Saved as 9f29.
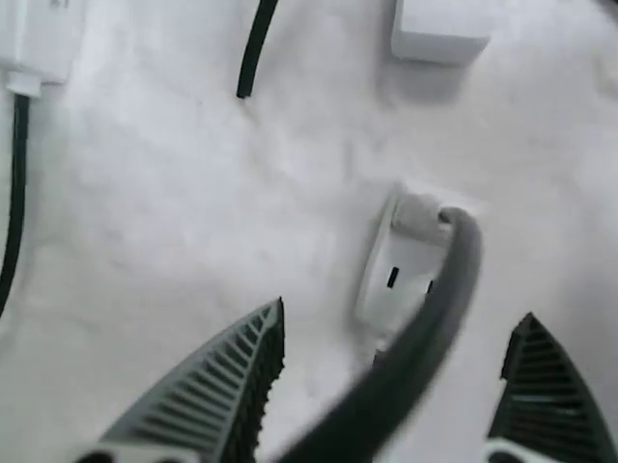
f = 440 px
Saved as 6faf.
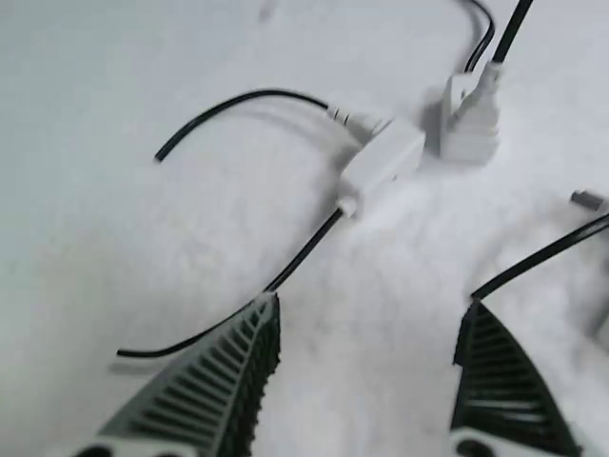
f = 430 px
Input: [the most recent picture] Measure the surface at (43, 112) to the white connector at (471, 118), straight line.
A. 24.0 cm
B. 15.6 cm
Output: A.
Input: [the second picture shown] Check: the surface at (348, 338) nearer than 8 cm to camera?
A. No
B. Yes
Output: A.
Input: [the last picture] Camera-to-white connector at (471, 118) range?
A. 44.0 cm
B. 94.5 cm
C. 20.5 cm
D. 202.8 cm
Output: C.
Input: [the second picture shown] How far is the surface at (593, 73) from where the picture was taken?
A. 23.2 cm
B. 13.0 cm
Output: A.
